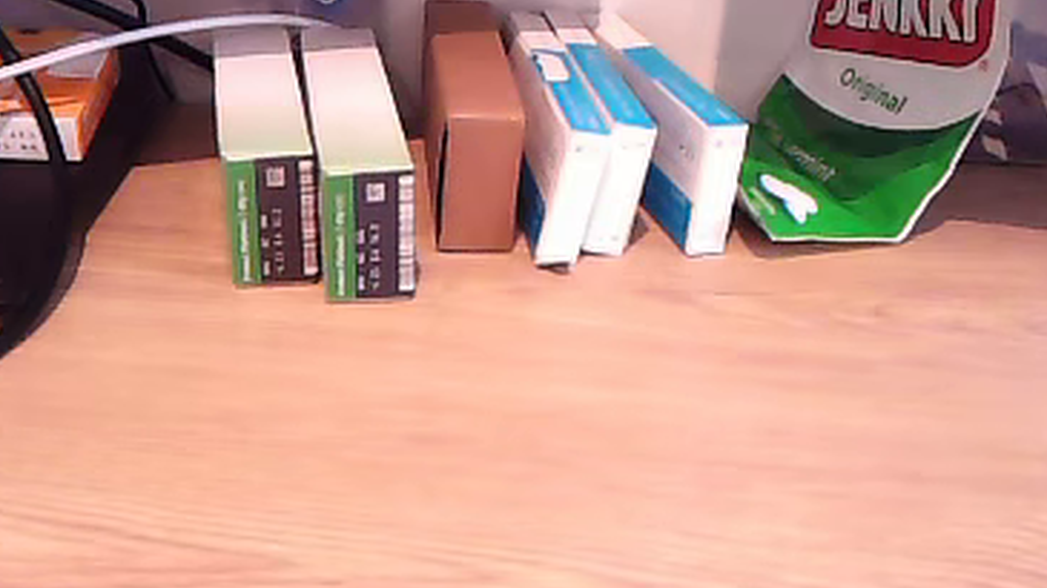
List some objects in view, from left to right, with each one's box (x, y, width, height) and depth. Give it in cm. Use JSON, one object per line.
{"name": "green and white box", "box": [215, 29, 106, 258], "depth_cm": 44.1}
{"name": "green and white box", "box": [301, 29, 115, 272], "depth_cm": 43.3}
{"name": "brown box", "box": [425, 0, 100, 252], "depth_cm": 47.3}
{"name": "blue and white box", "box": [508, 11, 103, 256], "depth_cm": 46.6}
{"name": "blue and white box", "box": [545, 11, 112, 244], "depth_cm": 49.4}
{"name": "blue and white box", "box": [597, 14, 152, 241], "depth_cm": 49.6}

